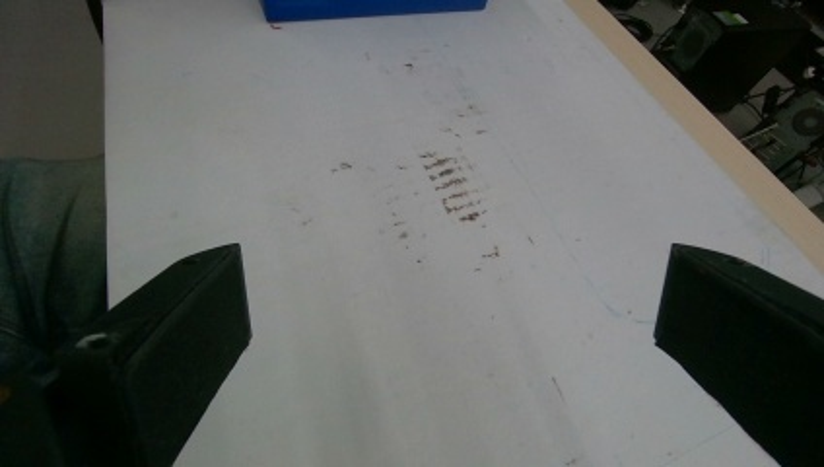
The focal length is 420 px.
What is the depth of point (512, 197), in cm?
33.3
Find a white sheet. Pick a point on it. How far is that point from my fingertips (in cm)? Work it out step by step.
Where the fingertips would meet: pixel (444, 265), depth ≈ 11.2 cm
White sheet: pixel (409, 242), depth ≈ 29.7 cm
Ahead = object depth - fingertip depth = 29.7 - 11.2 = 18.5 cm
Right of the fingertips ≈ -1.0 cm
Down from the fingertips ≈ -0.3 cm
Straight-line distance = √(ahead² + right² + down²) = √(18.5² + (-1.0)² + (-0.3)²) = 18.5 cm
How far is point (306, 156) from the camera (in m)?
0.33
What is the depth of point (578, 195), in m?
0.35
